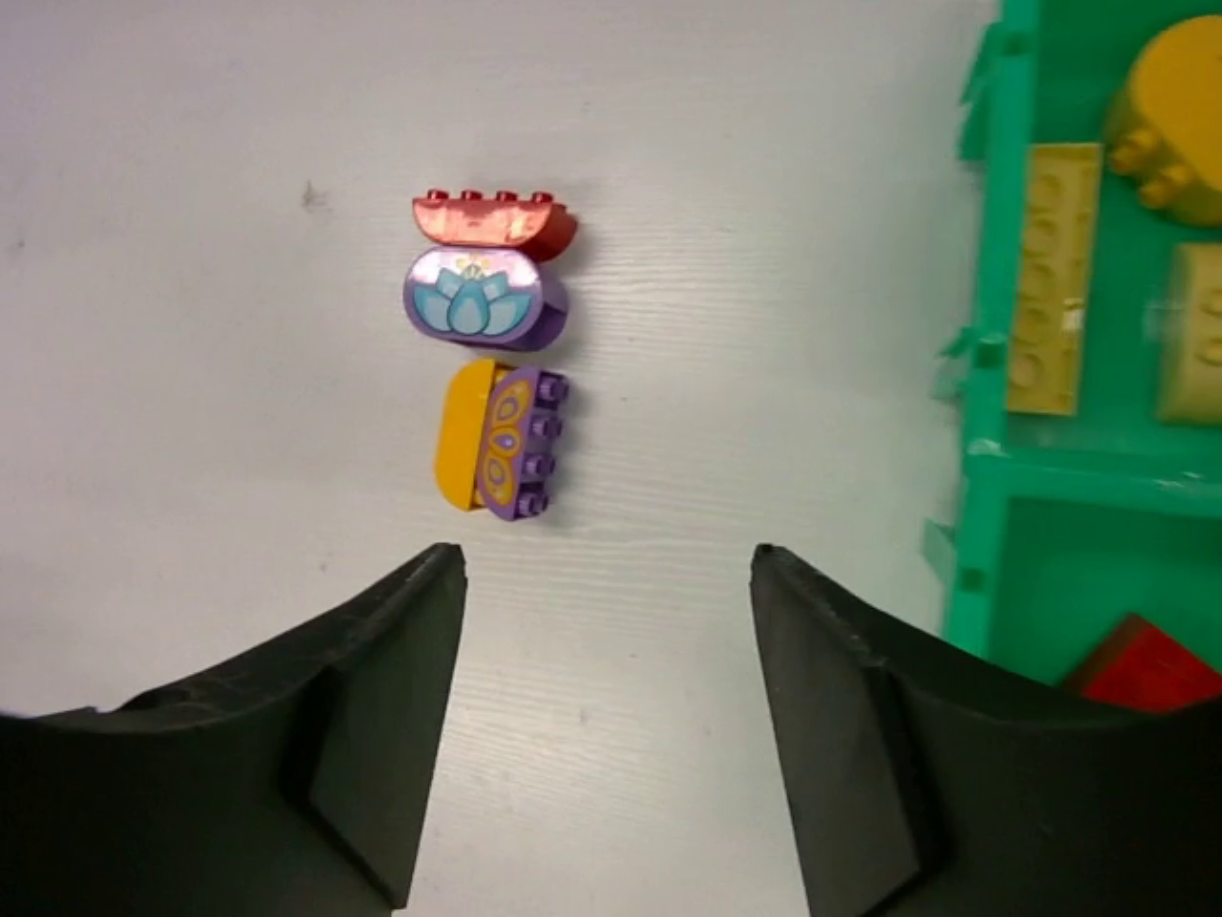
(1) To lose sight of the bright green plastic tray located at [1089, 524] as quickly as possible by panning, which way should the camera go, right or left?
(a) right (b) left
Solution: b
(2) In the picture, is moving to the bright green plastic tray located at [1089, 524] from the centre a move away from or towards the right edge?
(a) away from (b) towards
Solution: b
